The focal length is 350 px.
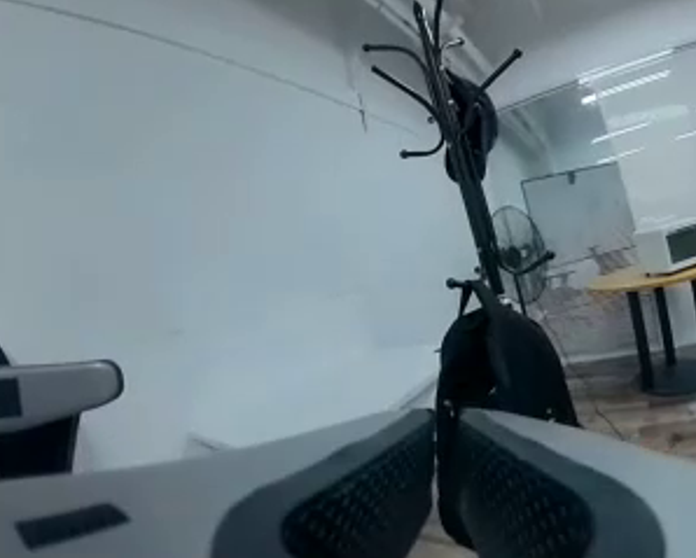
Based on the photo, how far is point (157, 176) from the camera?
1.205m

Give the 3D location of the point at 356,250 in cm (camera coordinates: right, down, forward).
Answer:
(3.9, -14.4, 184.3)

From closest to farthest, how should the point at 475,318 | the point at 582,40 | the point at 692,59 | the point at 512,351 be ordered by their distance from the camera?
1. the point at 512,351
2. the point at 475,318
3. the point at 692,59
4. the point at 582,40

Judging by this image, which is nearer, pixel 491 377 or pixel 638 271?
pixel 491 377

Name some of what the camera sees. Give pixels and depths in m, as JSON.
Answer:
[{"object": "backpack", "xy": [500, 358], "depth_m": 0.588}, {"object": "rack", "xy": [458, 122], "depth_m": 0.707}]

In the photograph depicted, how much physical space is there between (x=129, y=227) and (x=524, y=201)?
10.006 feet

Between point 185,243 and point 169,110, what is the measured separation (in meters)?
0.515

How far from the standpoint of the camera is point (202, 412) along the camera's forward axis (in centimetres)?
115.8

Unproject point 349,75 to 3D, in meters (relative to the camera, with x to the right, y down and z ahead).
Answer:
(-0.048, -1.308, 2.109)

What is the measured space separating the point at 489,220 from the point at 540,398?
15.20 inches

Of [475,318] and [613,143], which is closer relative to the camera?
[475,318]

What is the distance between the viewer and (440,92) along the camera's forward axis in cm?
71.8

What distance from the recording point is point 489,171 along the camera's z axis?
114.74 inches

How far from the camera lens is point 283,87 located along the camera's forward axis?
1.695m

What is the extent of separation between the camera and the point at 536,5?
2.142 metres

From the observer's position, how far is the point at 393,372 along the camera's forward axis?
121.9 cm

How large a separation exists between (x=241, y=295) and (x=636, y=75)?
3.138 meters

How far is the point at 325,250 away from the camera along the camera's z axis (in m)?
1.695
